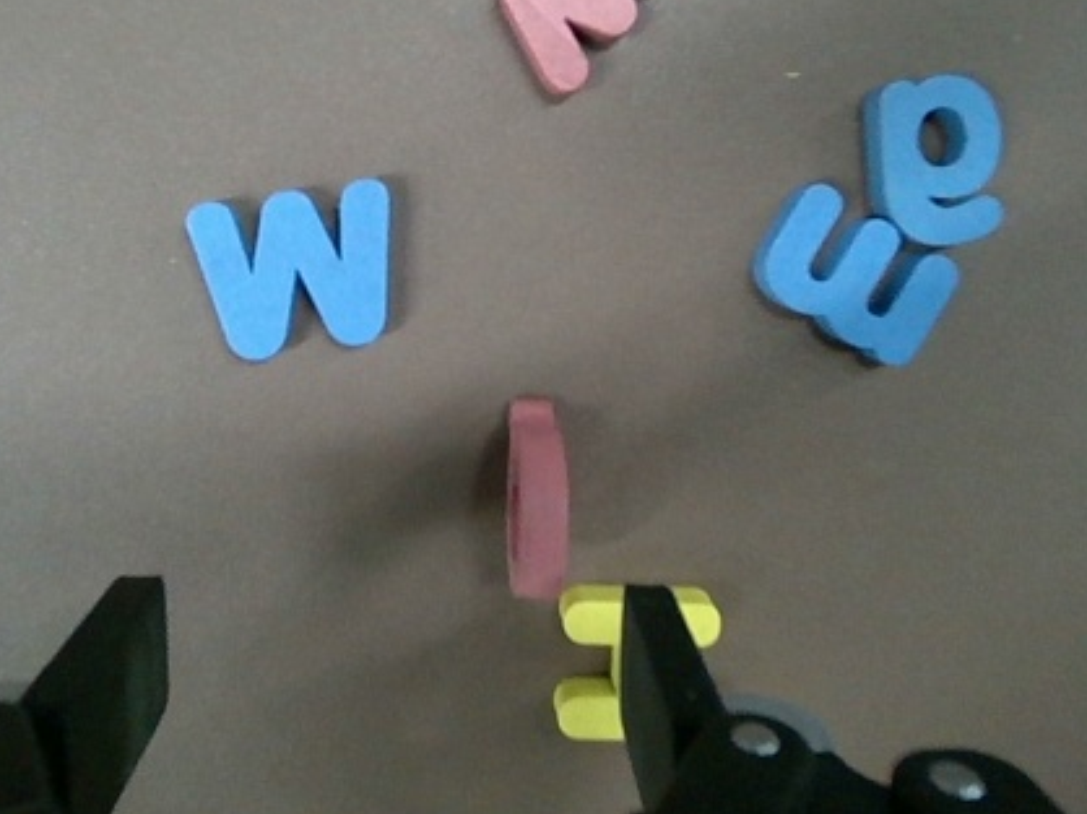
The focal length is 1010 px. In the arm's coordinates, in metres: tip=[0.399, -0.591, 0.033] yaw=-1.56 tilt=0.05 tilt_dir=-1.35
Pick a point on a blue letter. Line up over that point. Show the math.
Blue letter: pixel (253, 297)
Spot straight below the gripper: (395, 562)
Offset right in the image ≈ -0.025 m
Offset up in the image ≈ 0.055 m
Image right, in the arm's axes = (cos(yaw), sin(yaw)) = (cos(-1.56), sin(-1.56)) = (0.011, -1.000)
Image up, in the arm's axes = (-sin(yaw), cos(yaw)) = (1.000, 0.011)
Move = offset right × image right + offset up × image up = -0.025 × (0.011, -1.000) + 0.055 × (1.000, 0.011) = (0.055, 0.026) m
Goal = tip + move = (0.399, -0.591) + (0.055, 0.026) = (0.454, -0.565) m
Distance to move = √(0.055² + 0.026²) = 0.061 m
Lined up before the move (within 0.02 m)? 0.061 ≥ 0.02, so no
